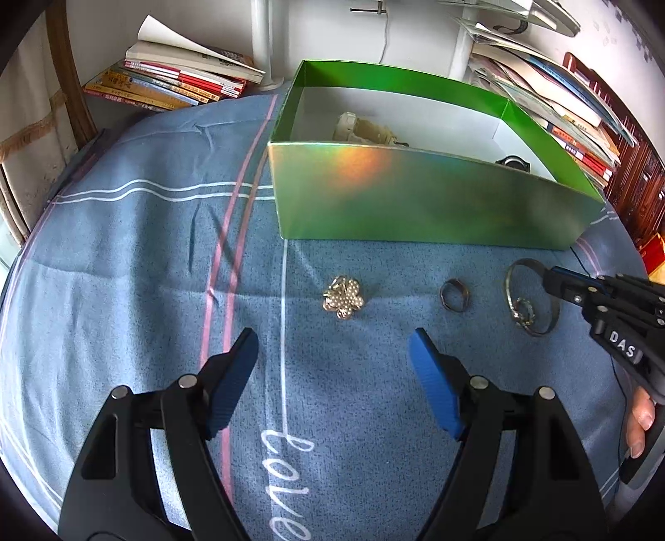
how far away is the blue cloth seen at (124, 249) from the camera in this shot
6 inches.
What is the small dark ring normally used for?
Wearing on a finger.
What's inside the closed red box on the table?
The box on the table is green and open, with a pale item and a small dark item visible inside.
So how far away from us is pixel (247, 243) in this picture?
6 inches.
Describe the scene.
A table covered with a striped cloth holds an open box and a few small pieces of jewelry. Two dark gripper fingers reach in from the bottom, and a hand holds another black device at the right. Stacks of books and papers sit in the background.
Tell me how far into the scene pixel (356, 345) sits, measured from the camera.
5 inches.
